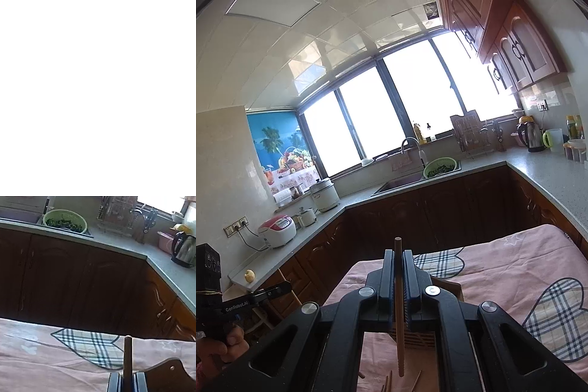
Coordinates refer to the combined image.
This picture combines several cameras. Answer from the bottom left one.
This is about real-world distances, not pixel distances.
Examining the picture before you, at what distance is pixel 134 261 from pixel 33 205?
86.2 cm

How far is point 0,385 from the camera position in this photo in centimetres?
36.0

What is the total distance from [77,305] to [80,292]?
8.9 cm

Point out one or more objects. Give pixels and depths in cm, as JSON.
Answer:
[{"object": "pink worktop", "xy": [4, 372], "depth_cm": 39.1}, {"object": "wooden holder", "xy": [178, 390], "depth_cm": 30.9}]

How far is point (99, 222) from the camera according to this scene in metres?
1.73

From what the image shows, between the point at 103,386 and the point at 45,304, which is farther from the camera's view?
the point at 45,304

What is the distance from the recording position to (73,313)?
1.49 meters

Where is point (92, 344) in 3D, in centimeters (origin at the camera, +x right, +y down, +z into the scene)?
(-1.3, 11.5, 53.7)

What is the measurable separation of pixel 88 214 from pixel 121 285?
25.46 inches

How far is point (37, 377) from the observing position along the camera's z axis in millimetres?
402

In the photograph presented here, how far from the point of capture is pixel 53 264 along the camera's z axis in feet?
4.38

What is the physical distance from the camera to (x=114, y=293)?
58.78 inches

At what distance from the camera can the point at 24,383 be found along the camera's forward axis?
14.97 inches

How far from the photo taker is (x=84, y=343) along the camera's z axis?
532 mm

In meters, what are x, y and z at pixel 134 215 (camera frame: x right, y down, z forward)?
(0.260, -0.599, 1.738)

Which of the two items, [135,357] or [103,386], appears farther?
[135,357]

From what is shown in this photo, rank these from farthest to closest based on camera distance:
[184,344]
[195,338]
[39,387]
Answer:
[195,338], [184,344], [39,387]

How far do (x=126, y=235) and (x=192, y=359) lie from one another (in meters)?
1.34
